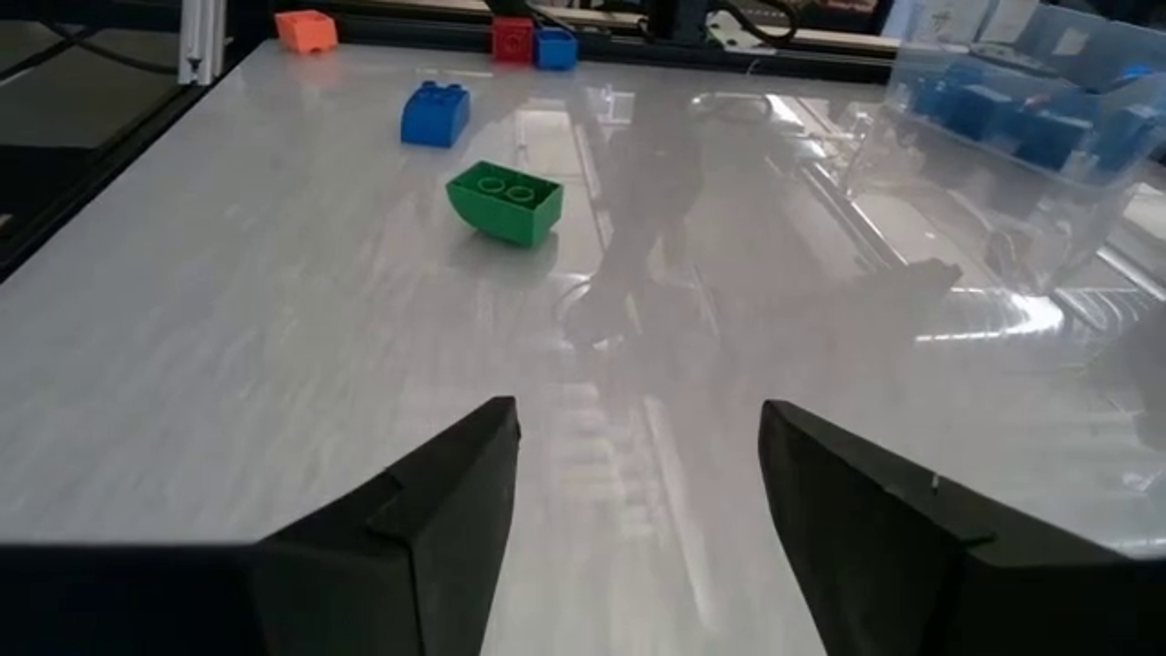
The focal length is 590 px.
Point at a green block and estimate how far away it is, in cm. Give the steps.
Pixel: (505, 203)
Opposite edges: (446, 186), (556, 220)
Size in the image = sqrt((556 - 446)**2 + (220 - 186)**2) = 115 px
Actual size ~ 5.4 cm
Depth = focal length * actual size / size in the image = 590 * 5.4 / 115 = 27.7 cm
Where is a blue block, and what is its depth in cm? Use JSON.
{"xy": [432, 113], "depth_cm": 35.2}
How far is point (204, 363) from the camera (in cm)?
21.4
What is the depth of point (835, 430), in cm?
8.9
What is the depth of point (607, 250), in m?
0.30
